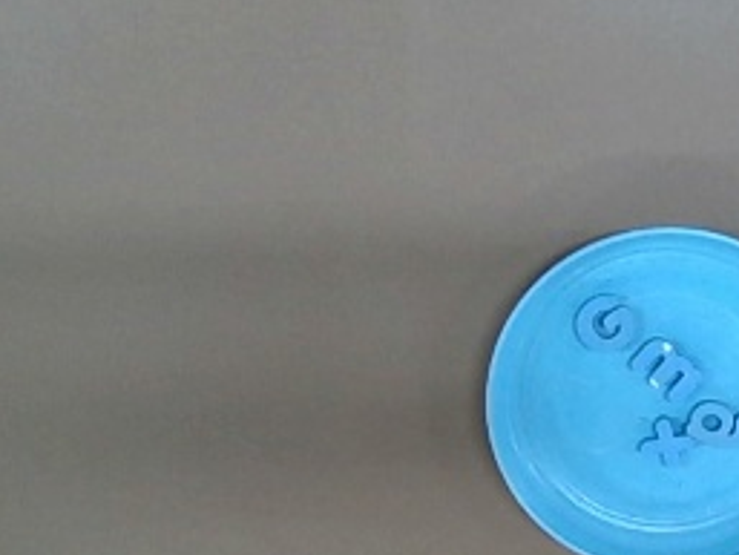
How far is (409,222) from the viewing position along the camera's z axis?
622 mm

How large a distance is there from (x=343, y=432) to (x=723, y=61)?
0.297m

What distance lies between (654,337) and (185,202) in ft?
0.884

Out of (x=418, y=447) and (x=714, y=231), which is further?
(x=418, y=447)

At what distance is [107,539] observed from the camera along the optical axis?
0.698 metres

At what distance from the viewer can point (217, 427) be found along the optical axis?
669 millimetres

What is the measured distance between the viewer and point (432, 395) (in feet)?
2.091

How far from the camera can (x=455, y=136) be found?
60.8cm

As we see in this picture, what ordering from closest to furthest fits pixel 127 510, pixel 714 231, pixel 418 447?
pixel 714 231 → pixel 418 447 → pixel 127 510

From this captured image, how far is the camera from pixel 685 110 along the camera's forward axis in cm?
57.8

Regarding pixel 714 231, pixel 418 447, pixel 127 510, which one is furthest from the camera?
pixel 127 510

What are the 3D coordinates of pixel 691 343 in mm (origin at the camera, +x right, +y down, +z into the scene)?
(177, 37, 594)

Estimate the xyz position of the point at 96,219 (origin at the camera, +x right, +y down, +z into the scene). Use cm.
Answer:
(-14.7, -3.1, 66.0)

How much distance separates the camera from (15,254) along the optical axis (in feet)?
2.213

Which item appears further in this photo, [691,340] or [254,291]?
[254,291]

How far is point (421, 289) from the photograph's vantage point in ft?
2.057

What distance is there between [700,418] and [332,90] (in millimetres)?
270

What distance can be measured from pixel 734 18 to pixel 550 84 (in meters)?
0.103

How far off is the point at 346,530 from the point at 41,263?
0.752 ft

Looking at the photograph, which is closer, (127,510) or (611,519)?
(611,519)

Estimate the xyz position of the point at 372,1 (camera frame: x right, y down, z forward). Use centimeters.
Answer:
(0.3, -14.6, 60.4)

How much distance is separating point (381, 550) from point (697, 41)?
34.2 cm

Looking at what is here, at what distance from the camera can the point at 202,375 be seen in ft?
2.181
